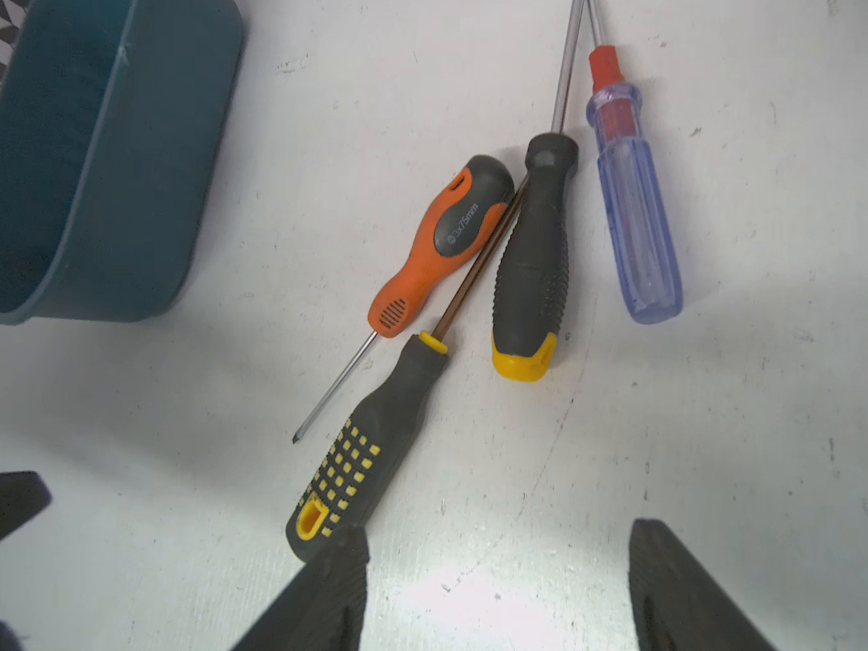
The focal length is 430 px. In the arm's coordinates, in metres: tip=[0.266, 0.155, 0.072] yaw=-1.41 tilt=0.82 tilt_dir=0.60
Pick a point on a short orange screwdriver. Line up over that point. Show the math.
Short orange screwdriver: pixel (462, 216)
Going straight down, the gripper lands at: (557, 492)
Gap right in the picture ≈ -0.027 m
Gap up in the picture ≈ 0.095 m
Picture right, in the arm's axes = (cos(yaw), sin(yaw)) = (cos(-1.41), sin(-1.41)) = (0.160, -0.987)
Picture up, in the arm's axes = (-sin(yaw), cos(yaw)) = (0.987, 0.160)
Move = gap right × picture right + gap up × picture up = -0.027 × (0.160, -0.987) + 0.095 × (0.987, 0.160) = (0.089, 0.042) m
Target = tip + move = (0.266, 0.155) + (0.089, 0.042) = (0.355, 0.197) m
Distance to move = √(0.089² + 0.042²) = 0.098 m
Already lined up (within 0.02 m)? 0.098 ≥ 0.02, so no
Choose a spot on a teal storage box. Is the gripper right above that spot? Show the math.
Teal storage box: pixel (85, 200)
Going straight down, the gripper lands at: (557, 492)
Gap right in the picture ≈ -0.220 m
Gap up in the picture ≈ 0.121 m
Picture right, in the arm's axes = (cos(yaw), sin(yaw)) = (cos(-1.41), sin(-1.41)) = (0.160, -0.987)
Picture up, in the arm's axes = (-sin(yaw), cos(yaw)) = (0.987, 0.160)
Move = gap right × picture right + gap up × picture up = -0.220 × (0.160, -0.987) + 0.121 × (0.987, 0.160) = (0.084, 0.236) m
Target = tip + move = (0.266, 0.155) + (0.084, 0.236) = (0.350, 0.391) m
Distance to move = √(0.084² + 0.236²) = 0.251 m
Lined up (within 0.02 m)? 0.251 ≥ 0.02, so no
